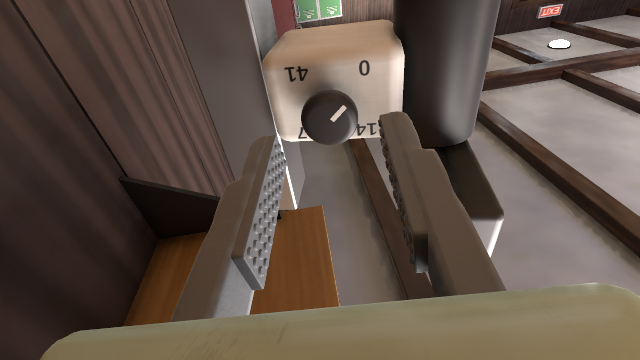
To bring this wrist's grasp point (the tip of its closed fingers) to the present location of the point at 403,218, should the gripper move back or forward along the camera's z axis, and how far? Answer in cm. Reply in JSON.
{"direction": "back", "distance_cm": 5.3}

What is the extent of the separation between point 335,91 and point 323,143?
2.4 centimetres

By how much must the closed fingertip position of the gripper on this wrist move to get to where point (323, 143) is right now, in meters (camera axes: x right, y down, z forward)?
(-0.003, 0.007, 0.008)

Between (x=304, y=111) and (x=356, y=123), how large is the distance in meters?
0.024

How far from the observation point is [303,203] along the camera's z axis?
7.162 feet

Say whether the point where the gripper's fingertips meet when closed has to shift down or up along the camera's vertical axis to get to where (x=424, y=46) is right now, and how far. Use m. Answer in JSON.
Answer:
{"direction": "up", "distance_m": 0.038}

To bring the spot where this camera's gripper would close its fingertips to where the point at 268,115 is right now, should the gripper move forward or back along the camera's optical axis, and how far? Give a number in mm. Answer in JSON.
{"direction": "forward", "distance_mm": 39}

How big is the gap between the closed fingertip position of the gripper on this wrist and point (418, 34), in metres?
0.059

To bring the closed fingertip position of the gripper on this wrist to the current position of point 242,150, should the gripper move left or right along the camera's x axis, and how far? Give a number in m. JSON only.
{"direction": "left", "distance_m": 0.053}

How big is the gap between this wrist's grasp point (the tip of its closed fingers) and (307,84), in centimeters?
2.9

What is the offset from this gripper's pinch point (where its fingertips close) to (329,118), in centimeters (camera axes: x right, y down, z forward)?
(0.0, -0.3, -0.1)

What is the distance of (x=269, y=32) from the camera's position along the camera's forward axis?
0.165 meters

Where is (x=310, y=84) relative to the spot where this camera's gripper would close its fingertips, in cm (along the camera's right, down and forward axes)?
(-0.9, -2.3, 1.4)

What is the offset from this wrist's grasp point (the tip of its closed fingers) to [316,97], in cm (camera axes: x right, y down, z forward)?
(-0.6, -1.2, -0.4)

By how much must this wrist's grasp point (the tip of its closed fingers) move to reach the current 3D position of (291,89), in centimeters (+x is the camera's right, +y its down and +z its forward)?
(-1.9, -2.1, 1.7)

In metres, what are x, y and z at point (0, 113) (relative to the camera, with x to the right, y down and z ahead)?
(-0.237, -0.049, 0.223)

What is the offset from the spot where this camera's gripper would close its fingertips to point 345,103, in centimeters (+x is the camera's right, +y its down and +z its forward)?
(0.6, -0.9, -0.5)

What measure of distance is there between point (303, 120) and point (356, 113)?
24 mm

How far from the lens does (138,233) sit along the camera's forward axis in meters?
0.364

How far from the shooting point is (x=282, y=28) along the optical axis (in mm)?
2010
